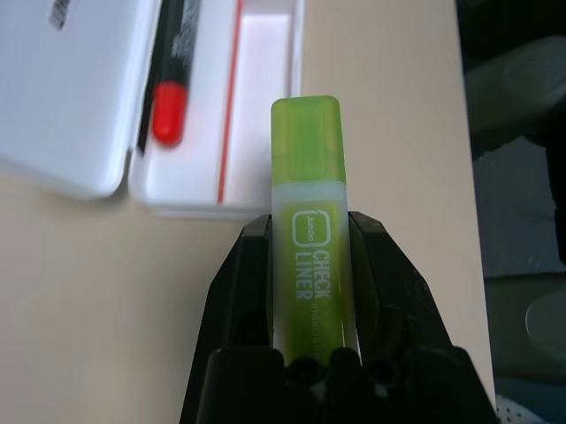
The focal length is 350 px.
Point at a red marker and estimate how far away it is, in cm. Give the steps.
Position in the image: (179, 34)
Opposite edges: (159, 71), (189, 74)
Span in the image = sqrt((189 - 159)^2 + (74 - 71)^2) = 30 px
Actual span ≈ 1.7 cm
Depth = focal length * actual span / span in the image = 350 * 1.7 / 30 = 19.8 cm
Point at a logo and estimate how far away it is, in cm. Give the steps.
Position in the image: (309, 224)
Opposite edges: (292, 228), (330, 228)
Span in the image = 330 - 292 = 38 px
Actual span ≈ 1.1 cm
Depth = focal length * actual span / span in the image = 350 * 1.1 / 38 = 10.1 cm
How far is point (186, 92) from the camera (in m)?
0.20
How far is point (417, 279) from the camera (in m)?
0.09
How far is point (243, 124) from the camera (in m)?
0.20
